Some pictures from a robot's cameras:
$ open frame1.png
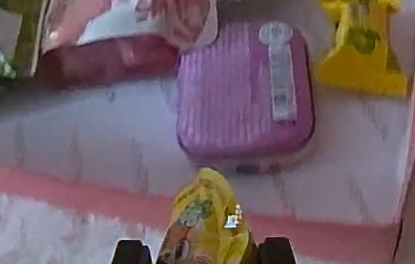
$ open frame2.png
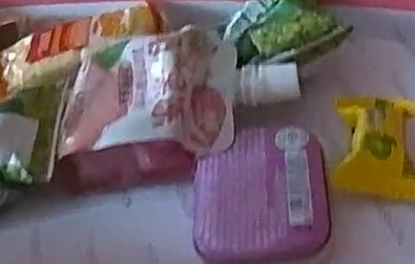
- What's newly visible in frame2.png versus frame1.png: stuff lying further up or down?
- up
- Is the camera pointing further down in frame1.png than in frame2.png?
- yes
